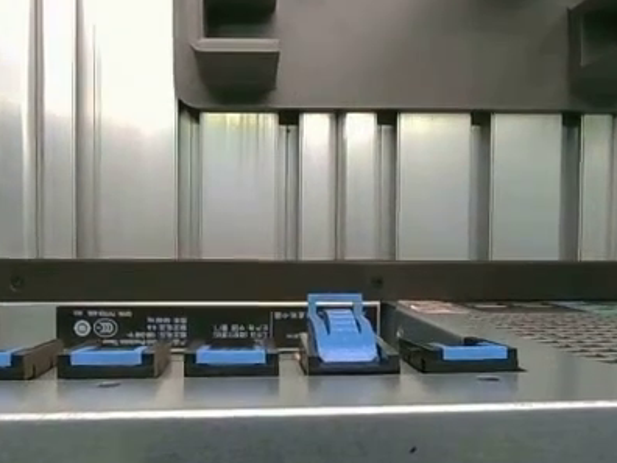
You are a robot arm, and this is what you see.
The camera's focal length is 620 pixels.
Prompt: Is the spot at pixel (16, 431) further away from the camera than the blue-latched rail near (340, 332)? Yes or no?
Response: no

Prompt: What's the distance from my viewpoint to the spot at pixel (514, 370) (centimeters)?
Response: 10.4 centimeters

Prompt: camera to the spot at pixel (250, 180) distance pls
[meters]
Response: 0.250 meters

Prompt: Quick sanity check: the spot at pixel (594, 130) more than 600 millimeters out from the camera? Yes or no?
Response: no

